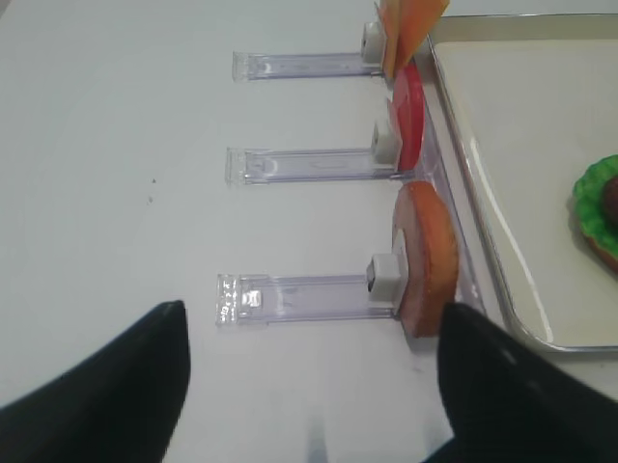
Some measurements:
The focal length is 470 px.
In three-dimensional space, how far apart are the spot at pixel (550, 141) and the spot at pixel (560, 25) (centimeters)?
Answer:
Just about 16.2 centimeters.
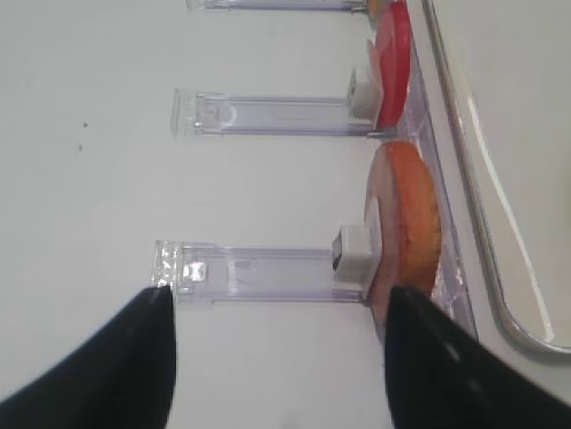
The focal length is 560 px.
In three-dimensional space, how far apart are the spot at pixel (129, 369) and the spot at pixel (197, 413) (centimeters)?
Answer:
Just about 22.7 centimeters.
